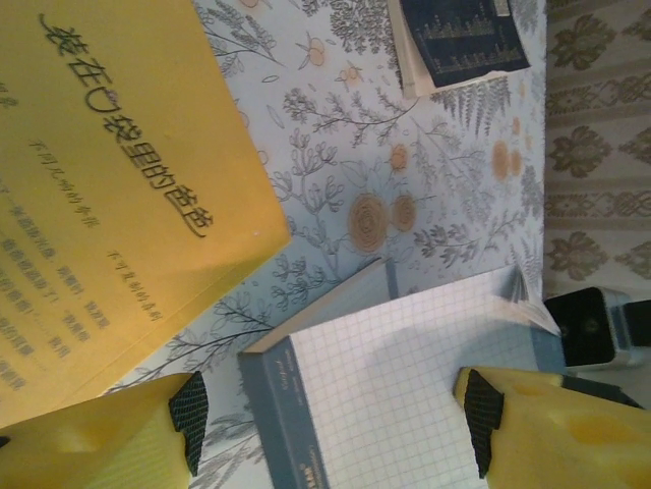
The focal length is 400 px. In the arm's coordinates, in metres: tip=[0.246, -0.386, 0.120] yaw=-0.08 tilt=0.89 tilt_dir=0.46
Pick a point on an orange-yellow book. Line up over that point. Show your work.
Orange-yellow book: at (113, 205)
Spot straight below the gripper: (170, 328)
Offset right in the picture ≈ -0.020 m
Offset up in the picture ≈ 0.048 m
Picture right, in the arm's axes = (cos(yaw), sin(yaw)) = (cos(-0.08), sin(-0.08)) = (0.997, -0.080)
Picture up, in the arm's axes = (-sin(yaw), cos(yaw)) = (0.080, 0.997)
Move = offset right · picture right + offset up · picture up = -0.020 · (0.997, -0.080) + 0.048 · (0.080, 0.997) = (-0.016, 0.049) m
Goal = tip + move = (0.246, -0.386) + (-0.016, 0.049) = (0.230, -0.337) m
Distance to move = √((-0.016)² + 0.049²) = 0.052 m
Lined up before the move (within 0.02 m)? 0.052 ≥ 0.02, so no
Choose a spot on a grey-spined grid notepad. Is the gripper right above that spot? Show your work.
Grey-spined grid notepad: at (406, 387)
Spot straight below the gripper: (170, 328)
Offset right in the picture ≈ 0.069 m
Offset up in the picture ≈ -0.028 m
Picture right, in the arm's axes = (cos(yaw), sin(yaw)) = (cos(-0.08), sin(-0.08)) = (0.997, -0.080)
Picture up, in the arm's axes = (-sin(yaw), cos(yaw)) = (0.080, 0.997)
Move = offset right · picture right + offset up · picture up = 0.069 · (0.997, -0.080) + (-0.028) · (0.080, 0.997) = (0.067, -0.033) m
Goal = tip + move = (0.246, -0.386) + (0.067, -0.033) = (0.313, -0.419) m
Distance to move = √(0.067² + (-0.033)²) = 0.075 m
Lined up (within 0.02 m)? 0.075 ≥ 0.02, so no
